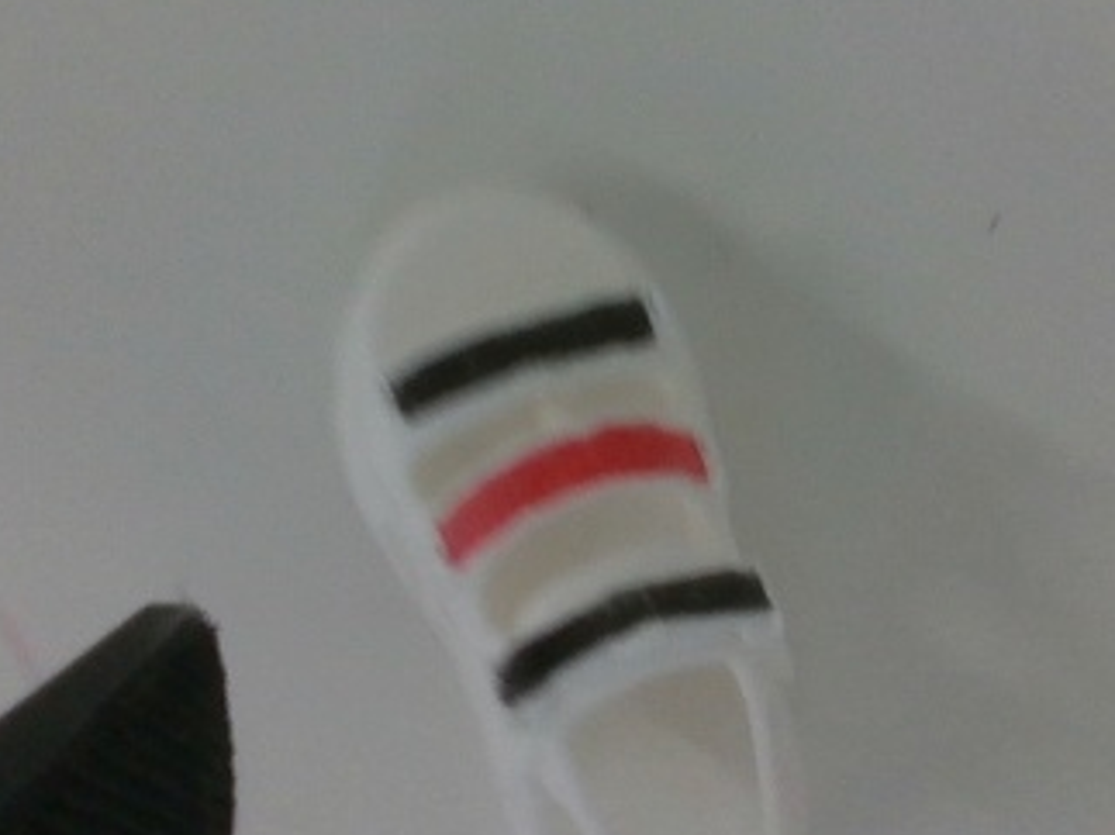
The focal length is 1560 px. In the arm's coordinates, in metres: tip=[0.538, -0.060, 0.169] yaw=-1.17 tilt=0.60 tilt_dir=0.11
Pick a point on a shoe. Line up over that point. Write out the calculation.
Shoe: at (564, 522)
Where the gripper would land: (523, 696)
Gap right in the picture ≈ 0.005 m
Gap up in the picture ≈ 0.024 m
Picture right, in the arm's axes = (cos(yaw), sin(yaw)) = (cos(-1.17), sin(-1.17)) = (0.390, -0.921)
Picture up, in the arm's axes = (-sin(yaw), cos(yaw)) = (0.921, 0.390)
Move = gap right × picture right + gap up × picture up = 0.005 × (0.390, -0.921) + 0.024 × (0.921, 0.390) = (0.024, 0.005) m
Target = tip + move = (0.538, -0.060) + (0.024, 0.005) = (0.562, -0.055) m
Length of the move = √(0.024² + 0.005²) = 0.025 m
Lined up to begin with (within 0.02 m)? 0.025 ≥ 0.02, so no
